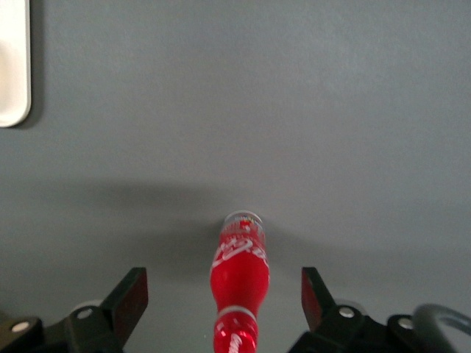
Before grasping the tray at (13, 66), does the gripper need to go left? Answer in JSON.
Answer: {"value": true}
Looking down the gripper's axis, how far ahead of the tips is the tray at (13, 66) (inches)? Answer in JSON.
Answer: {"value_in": 6.7}
